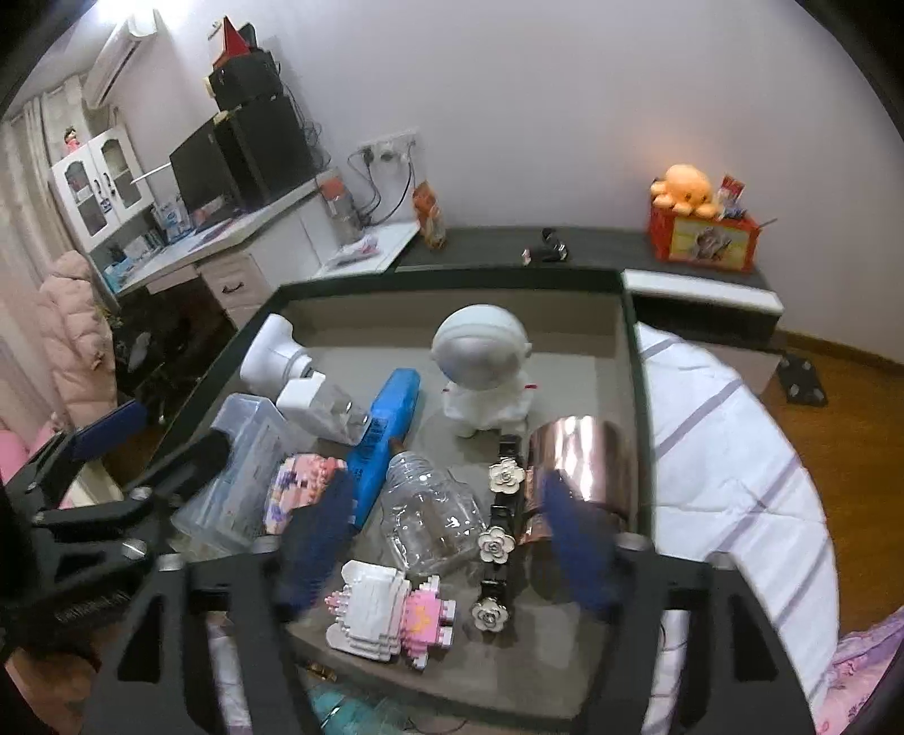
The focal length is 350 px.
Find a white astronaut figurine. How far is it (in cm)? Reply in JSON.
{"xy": [481, 348], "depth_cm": 16.2}
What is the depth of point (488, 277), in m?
0.23
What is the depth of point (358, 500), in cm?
17.3
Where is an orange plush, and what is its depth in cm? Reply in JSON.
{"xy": [685, 190], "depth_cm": 64.3}
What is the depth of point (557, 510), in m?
0.09
